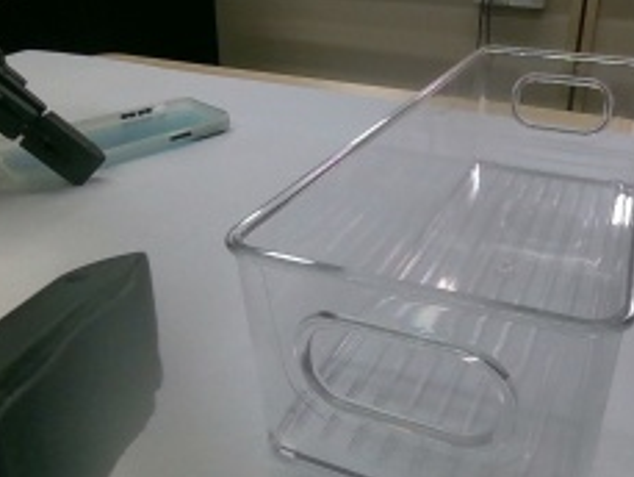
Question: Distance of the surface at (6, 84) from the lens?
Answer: 36.1 cm.

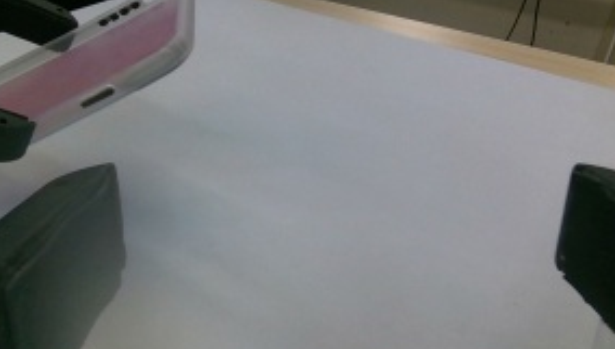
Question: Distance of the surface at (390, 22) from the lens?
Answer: 53.6 cm.

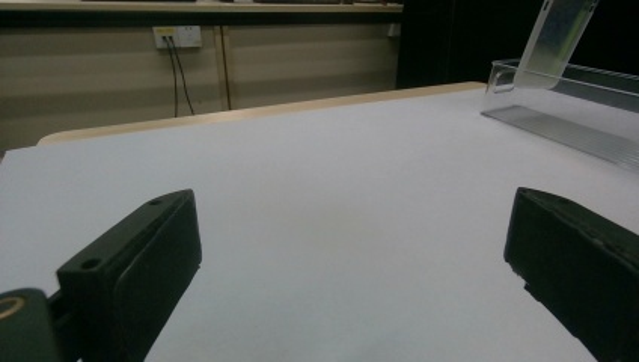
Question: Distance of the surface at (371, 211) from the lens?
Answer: 26.3 cm.

